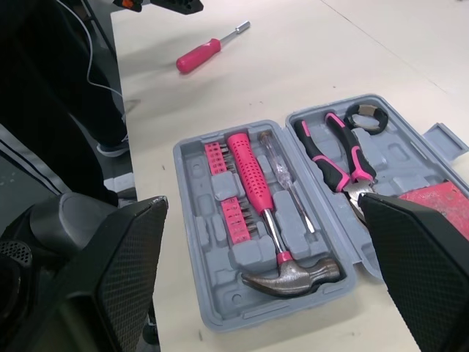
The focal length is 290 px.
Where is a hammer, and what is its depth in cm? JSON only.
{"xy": [295, 280], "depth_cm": 22.1}
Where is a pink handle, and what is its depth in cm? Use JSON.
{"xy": [189, 61], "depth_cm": 43.1}
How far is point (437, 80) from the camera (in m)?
0.387
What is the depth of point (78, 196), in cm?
39.1
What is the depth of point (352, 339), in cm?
20.9
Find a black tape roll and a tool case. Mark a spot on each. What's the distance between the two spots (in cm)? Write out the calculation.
Black tape roll: at (374, 111), depth ≈ 32.9 cm
Tool case: at (409, 160), depth ≈ 28.2 cm
Difference in the image plane ≈ 6.1 cm
Depth difference = 32.9 - 28.2 = 4.7 cm
Total distance = √(difference in the image plane² + depth difference²) = √(6.1² + 4.7²) = 7.7 cm
